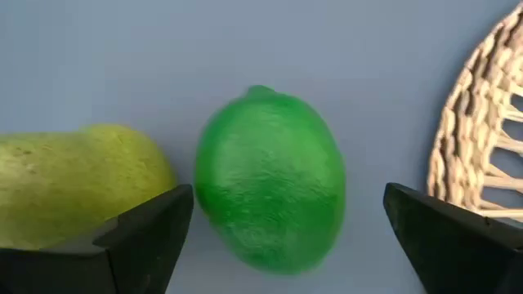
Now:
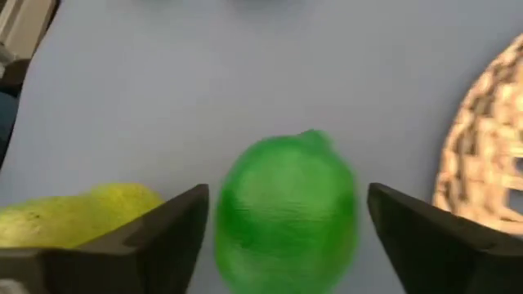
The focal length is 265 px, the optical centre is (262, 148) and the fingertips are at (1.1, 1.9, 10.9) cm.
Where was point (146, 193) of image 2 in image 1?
[142, 138]
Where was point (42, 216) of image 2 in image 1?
[33, 153]
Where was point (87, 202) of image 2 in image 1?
[80, 142]
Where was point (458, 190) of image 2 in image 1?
[452, 148]
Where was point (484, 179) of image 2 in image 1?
[476, 136]
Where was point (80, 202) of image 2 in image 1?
[72, 141]
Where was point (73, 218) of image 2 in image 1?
[68, 158]
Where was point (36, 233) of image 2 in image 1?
[28, 173]
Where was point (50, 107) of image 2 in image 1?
out of view
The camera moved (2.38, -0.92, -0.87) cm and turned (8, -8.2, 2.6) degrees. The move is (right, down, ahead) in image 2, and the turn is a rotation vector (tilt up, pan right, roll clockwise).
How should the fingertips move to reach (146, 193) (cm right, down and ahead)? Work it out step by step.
In image 1: (142, 138)
Lens distortion: small
Corrected for the turn = (142, 138) rotated by (-8, 8.2, -2.6) degrees = (185, 179)
Parallax in x = 185 - 146 = 39 px
Pixels from centre = 185 - 262 = -77 px
Depth = (focal length · move right - pixels from centre · move ahead) / parallax = (265 · 2.38 - (-77) · (-0.87)) / 39 = (630.7 - 66.99) / 39 = 563.71 / 39 = 14.5 cm
Right of the camera = (x - centre x) · depth / focal length = (146 - 262) · 14.5 / 265 = -6.3 cm
Down from the camera = (y - centre y) · depth / focal length = (193 - 148) · 14.5 / 265 = 2.5 cm
From the fingertips = (right, down, depth) - fingertips = (-6.3, 2.5, 14.5) - (1.1, 1.9, 10.9) = (-7.4, 0.6, 3.6) cm
If I closed now, would that point be between the fingertips? no
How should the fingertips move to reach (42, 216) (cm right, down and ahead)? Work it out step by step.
In image 1: (33, 153)
Lens distortion: small
Corrected for the turn = (33, 153) rotated by (-8, 8.2, -2.6) degrees = (91, 197)
Parallax in x = 91 - 42 = 49 px
Pixels from centre = 91 - 262 = -171 px
Depth = (focal length · move right - pixels from centre · move ahead) / parallax = (265 · 2.38 - (-171) · (-0.87)) / 49 = (630.7 - 148.77) / 49 = 481.93 / 49 = 9.8 cm
Right of the camera ≈ -8.3 cm
Down from the camera ≈ 2.6 cm
From the fingertips = (right, down, depth) - fingertips = (-8.3, 2.6, 9.8) - (1.1, 1.9, 10.9) = (-9.4, 0.7, -1.1) cm
If I closed now, would that point be between the fingertips? no
